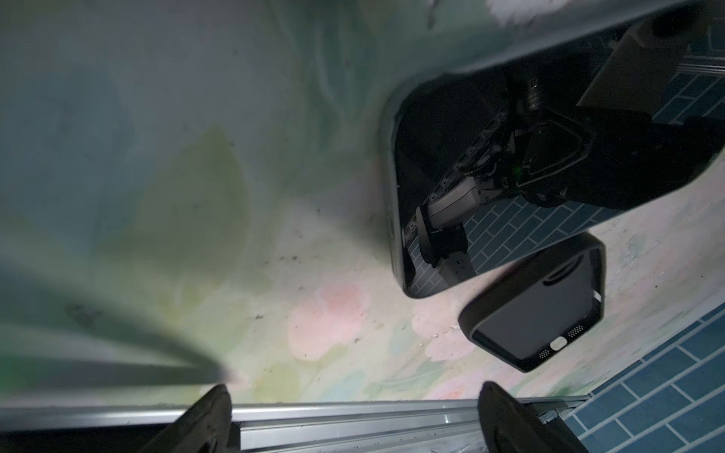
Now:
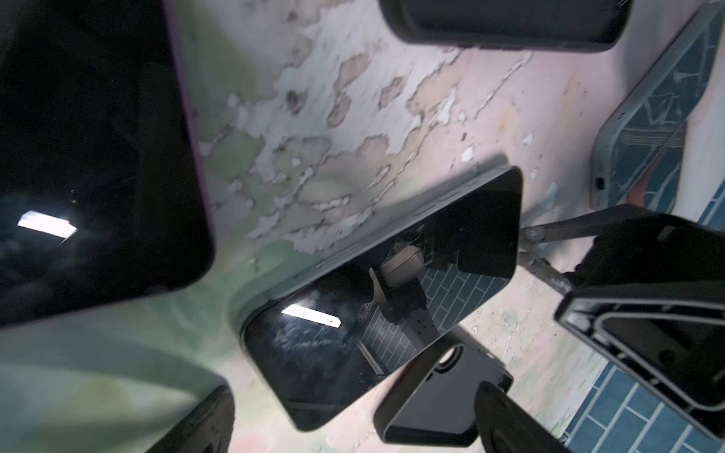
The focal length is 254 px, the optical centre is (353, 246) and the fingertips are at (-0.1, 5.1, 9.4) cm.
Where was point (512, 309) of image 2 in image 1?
[644, 235]
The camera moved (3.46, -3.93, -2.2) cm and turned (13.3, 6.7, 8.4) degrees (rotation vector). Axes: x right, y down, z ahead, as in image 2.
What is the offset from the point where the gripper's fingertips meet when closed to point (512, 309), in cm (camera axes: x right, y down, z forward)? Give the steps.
Match in image 1: (644, 235)
Lens distortion: small
Corrected for the turn = (644, 235) rotated by (-13.3, -6.7, -8.4) degrees = (583, 256)
Parallax in x = 583 - 512 = 71 px
Pixels from centre = 583 - 353 = 230 px
Depth = (focal length × move right - pixels from centre × move ahead) / parallax = (254 × 3.46 - 230 × (-2.2)) / 71 = (878.84 - (-506)) / 71 = 1384.84 / 71 = 19.5 cm
Right of the camera ≈ 12.3 cm
Down from the camera ≈ 4.4 cm
Offset = (right, down, depth) - fingertips = (12.3, 4.4, 19.5) - (-0.1, 5.1, 9.4) = (12.4, -0.7, 10.1) cm
Would closing now pinch that exact spot? no
